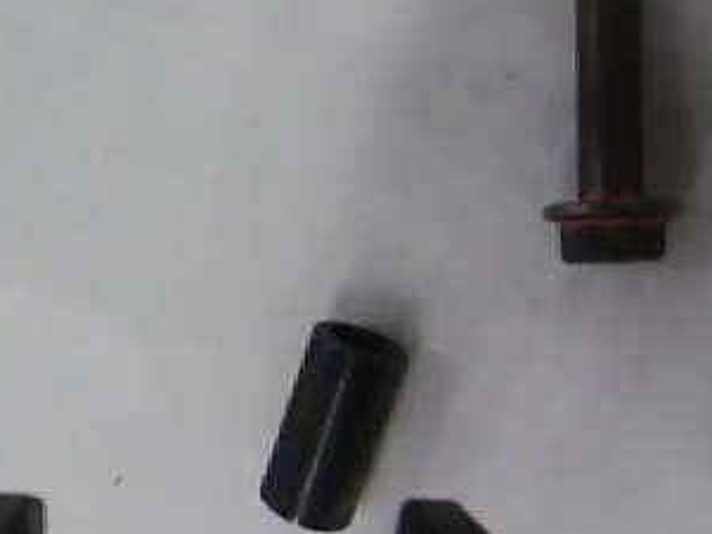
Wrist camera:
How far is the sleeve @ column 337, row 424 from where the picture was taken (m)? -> 0.202
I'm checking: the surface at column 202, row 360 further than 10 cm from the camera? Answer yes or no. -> Yes
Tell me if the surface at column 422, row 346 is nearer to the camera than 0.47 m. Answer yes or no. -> Yes
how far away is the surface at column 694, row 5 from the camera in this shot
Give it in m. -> 0.188
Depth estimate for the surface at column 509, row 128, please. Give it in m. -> 0.200
